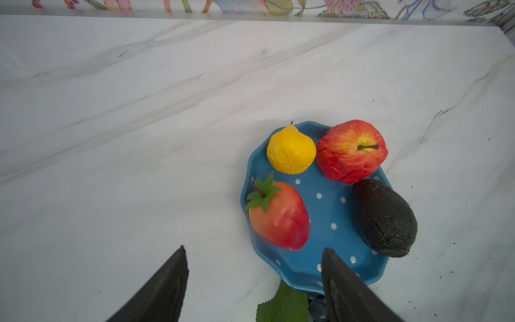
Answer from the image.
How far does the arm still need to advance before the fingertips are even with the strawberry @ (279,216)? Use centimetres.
Approximately 6.8 centimetres.
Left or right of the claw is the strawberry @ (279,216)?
Right.
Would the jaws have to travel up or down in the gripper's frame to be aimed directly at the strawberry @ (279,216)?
Down.
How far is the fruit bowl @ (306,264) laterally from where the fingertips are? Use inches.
Right by 2.3 inches.
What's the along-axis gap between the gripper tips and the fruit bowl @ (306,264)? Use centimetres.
Approximately 7.0 centimetres.
